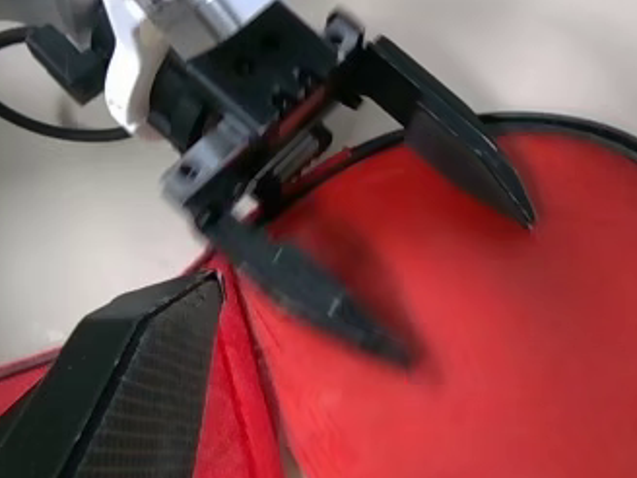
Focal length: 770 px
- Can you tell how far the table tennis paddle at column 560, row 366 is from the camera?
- 231 mm
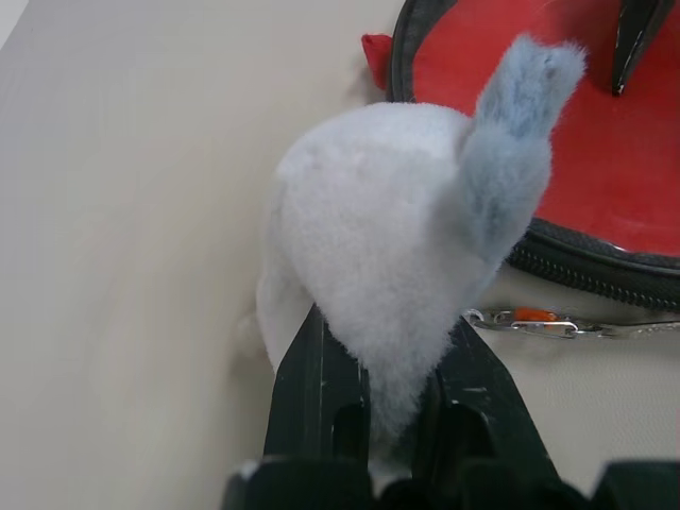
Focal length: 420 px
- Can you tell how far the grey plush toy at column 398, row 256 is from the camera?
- 64 mm
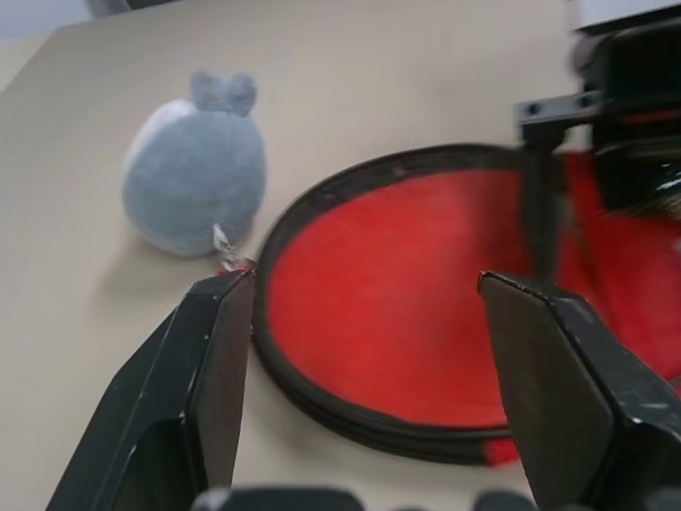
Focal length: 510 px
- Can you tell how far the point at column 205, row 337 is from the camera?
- 69 mm
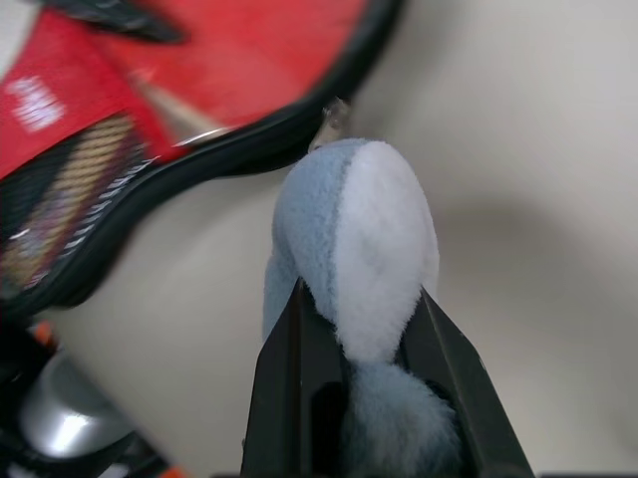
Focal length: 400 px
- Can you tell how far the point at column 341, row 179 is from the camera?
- 66 mm
